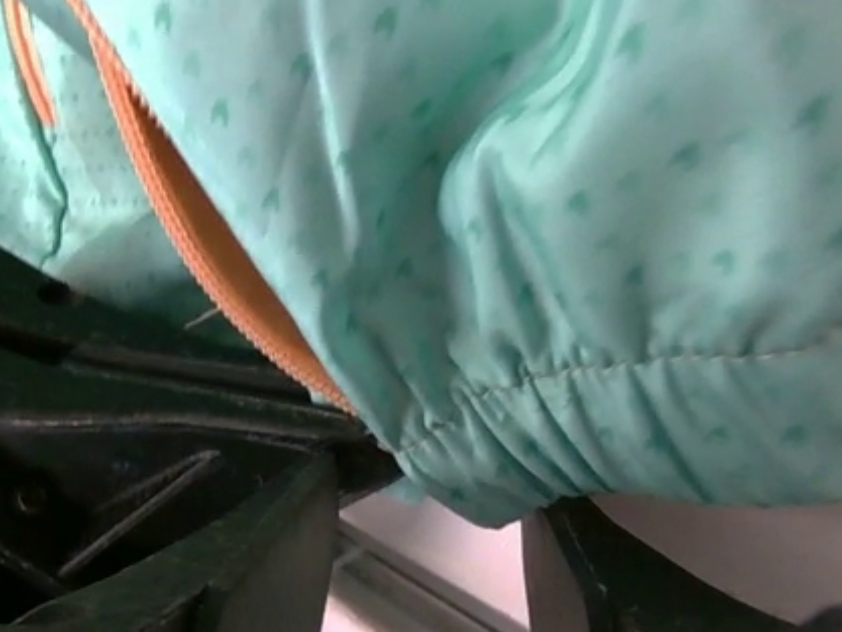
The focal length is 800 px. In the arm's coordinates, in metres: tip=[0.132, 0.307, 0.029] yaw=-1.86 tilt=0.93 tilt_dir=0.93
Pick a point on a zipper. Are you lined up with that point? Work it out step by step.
Zipper: pixel (204, 241)
Where the gripper would land if lowered vertically: (486, 443)
Error right in the picture ~ -0.024 m
Error up in the picture ~ 0.046 m
Picture right, in the arm's axes = (cos(yaw), sin(yaw)) = (cos(-1.86), sin(-1.86)) = (-0.285, -0.958)
Picture up, in the arm's axes = (-sin(yaw), cos(yaw)) = (0.958, -0.285)
Move = error right * picture right + error up * picture up = -0.024 * (-0.285, -0.958) + 0.046 * (0.958, -0.285) = (0.051, 0.010) m
New position = tip + move = (0.132, 0.307) + (0.051, 0.010) = (0.183, 0.317) m
Length of the move = sqrt(0.051**2 + 0.010**2) = 0.052 m
Lined up (within 0.02 m)? 0.052 >= 0.02, so no
